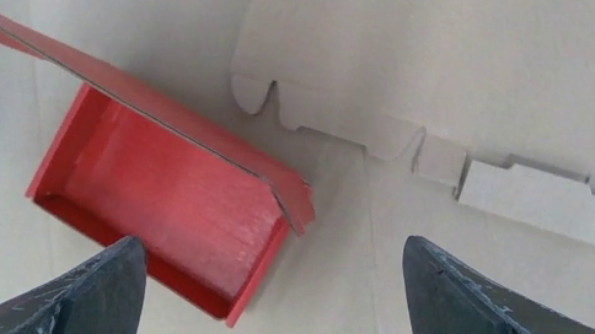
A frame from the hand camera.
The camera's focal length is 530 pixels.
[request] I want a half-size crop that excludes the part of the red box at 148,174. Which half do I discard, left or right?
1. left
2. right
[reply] 1
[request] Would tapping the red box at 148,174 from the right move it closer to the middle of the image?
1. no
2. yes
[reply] 1
